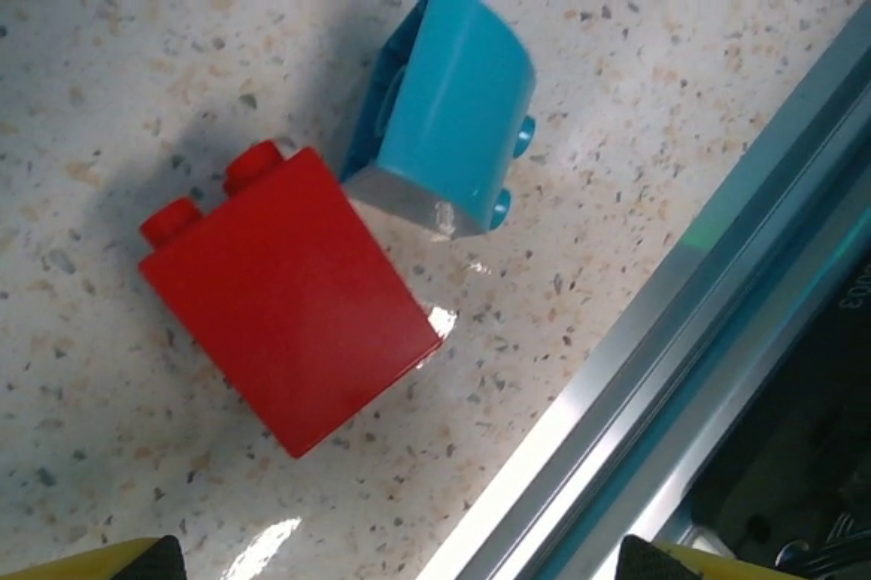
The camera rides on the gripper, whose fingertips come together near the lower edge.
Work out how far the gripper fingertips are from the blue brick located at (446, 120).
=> Approximately 7.4 cm.
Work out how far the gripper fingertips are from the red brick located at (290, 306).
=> Approximately 4.6 cm.
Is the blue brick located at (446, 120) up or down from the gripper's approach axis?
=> Up.
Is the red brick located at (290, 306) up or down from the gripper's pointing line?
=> Up.
